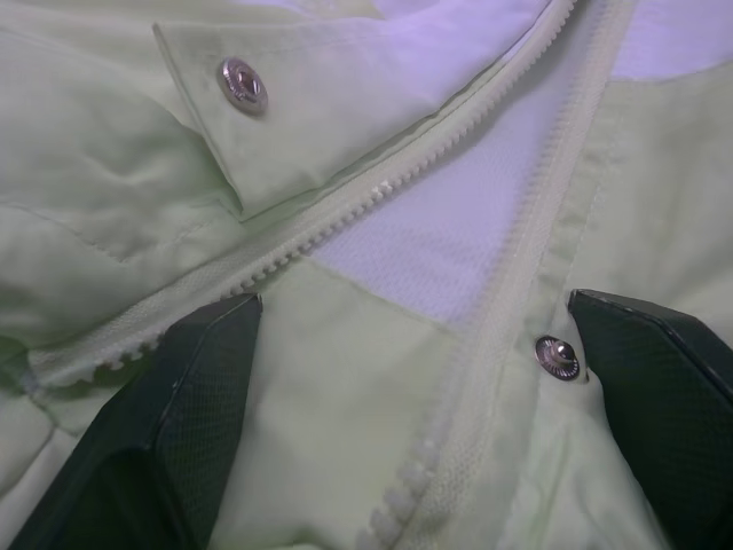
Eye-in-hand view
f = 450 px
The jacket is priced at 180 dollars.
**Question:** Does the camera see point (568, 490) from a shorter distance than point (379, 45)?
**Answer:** Yes

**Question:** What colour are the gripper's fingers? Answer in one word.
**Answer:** Black

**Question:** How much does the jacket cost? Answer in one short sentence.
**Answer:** The jacket costs 180 dollars.

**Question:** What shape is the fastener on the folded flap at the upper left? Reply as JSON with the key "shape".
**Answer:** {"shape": "round"}

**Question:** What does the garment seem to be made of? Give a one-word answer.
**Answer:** Fabric

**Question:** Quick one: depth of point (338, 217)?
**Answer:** 107mm

